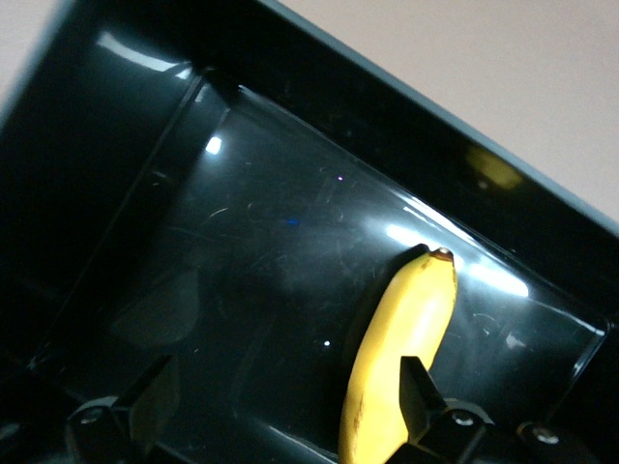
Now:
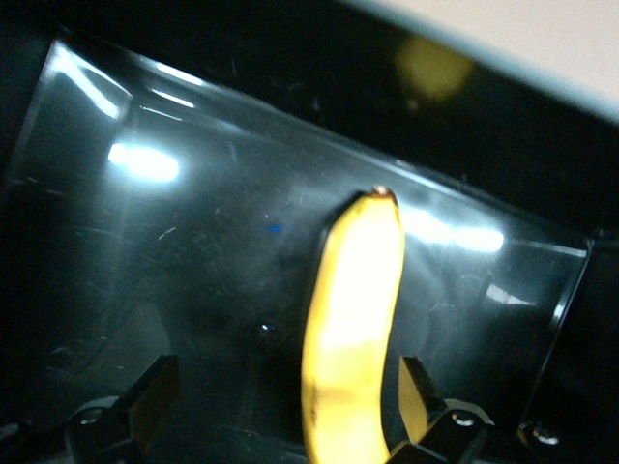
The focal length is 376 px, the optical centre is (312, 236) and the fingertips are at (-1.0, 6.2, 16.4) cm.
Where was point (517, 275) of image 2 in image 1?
[541, 337]
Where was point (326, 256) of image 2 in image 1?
[387, 295]
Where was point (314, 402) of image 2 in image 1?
[359, 413]
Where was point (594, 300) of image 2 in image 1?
[607, 376]
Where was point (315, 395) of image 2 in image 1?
[361, 408]
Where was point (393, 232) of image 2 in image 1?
[449, 290]
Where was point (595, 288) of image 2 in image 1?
[609, 366]
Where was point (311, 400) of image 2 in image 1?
[356, 411]
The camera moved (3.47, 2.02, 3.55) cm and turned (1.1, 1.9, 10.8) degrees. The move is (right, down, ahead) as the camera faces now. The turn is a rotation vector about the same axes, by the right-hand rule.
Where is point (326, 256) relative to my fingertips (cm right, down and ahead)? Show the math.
Same point in image 1: (387, 295)
Lens distortion: small
Without the rotation = (387, 295) rotated by (-1.1, -1.9, -10.8) degrees = (385, 288)
Disparity in x = 385 - 326 = 59 px
Pixels from centre = 385 - 312 = 73 px
Depth = (focal length * move right - pixels from centre * move ahead) / disparity = (376 * 3.47 - 73 * 3.55) / 59 = (1304.72 - 259.15) / 59 = 1045.57 / 59 = 17.7 cm
Right of the camera = (x - centre x) * depth / focal length = (326 - 312) * 17.7 / 376 = 0.7 cm
Down from the camera = (y - centre y) * depth / focal length = (256 - 236) * 17.7 / 376 = 0.9 cm
From the fingertips = (right, down, depth) - fingertips = (0.7, 0.9, 17.7) - (-1.0, 6.2, 16.4) = (1.7, -5.3, 1.3) cm
Between the fingers? no
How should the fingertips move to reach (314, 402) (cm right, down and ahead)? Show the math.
Same point in image 1: (359, 413)
Lens distortion: small
Without the rotation = (359, 413) rotated by (-1.1, -1.9, -10.8) degrees = (380, 410)
Disparity in x = 380 - 314 = 66 px
Pixels from centre = 380 - 312 = 68 px
Depth = (focal length * move right - pixels from centre * move ahead) / disparity = (376 * 3.47 - 68 * 3.55) / 66 = (1304.72 - 241.4) / 66 = 1063.32 / 66 = 16.1 cm
Right of the camera = (x - centre x) * depth / focal length = (314 - 312) * 16.1 / 376 = 0.1 cm
Down from the camera = (y - centre y) * depth / focal length = (402 - 236) * 16.1 / 376 = 7.1 cm
From the fingertips = (right, down, depth) - fingertips = (0.1, 7.1, 16.1) - (-1.0, 6.2, 16.4) = (1.1, 0.9, -0.3) cm
Between the fingers? yes
